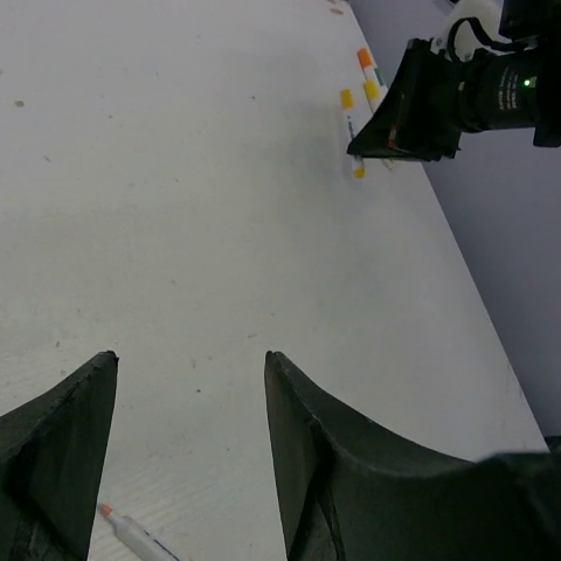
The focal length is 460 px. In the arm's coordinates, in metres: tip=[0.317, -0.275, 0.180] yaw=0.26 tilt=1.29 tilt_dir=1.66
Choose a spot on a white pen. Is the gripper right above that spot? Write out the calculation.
White pen: pixel (125, 528)
Where the gripper would land: (67, 415)
Error right in the image ≈ 0.044 m
Error up in the image ≈ -0.065 m
Image right, in the arm's axes = (cos(yaw), sin(yaw)) = (cos(0.26), sin(0.26)) = (0.966, 0.257)
Image up, in the arm's axes = (-sin(yaw), cos(yaw)) = (-0.257, 0.966)
Move = error right · image right + error up · image up = 0.044 · (0.966, 0.257) + (-0.065) · (-0.257, 0.966) = (0.059, -0.051) m
Goal = tip + move = (0.317, -0.275) + (0.059, -0.051) = (0.376, -0.326) m
Length of the move = √(0.059² + (-0.051)²) = 0.078 m
Lined up (within 0.02 m)? 0.078 ≥ 0.02, so no
